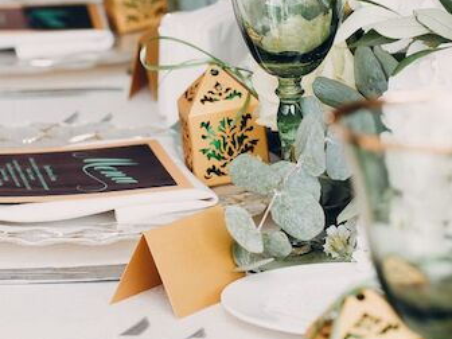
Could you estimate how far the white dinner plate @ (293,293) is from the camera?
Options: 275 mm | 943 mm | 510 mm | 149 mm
943 mm
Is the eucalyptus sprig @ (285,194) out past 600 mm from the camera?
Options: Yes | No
Yes
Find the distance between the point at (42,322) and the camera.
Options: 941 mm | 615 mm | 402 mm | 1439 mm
941 mm
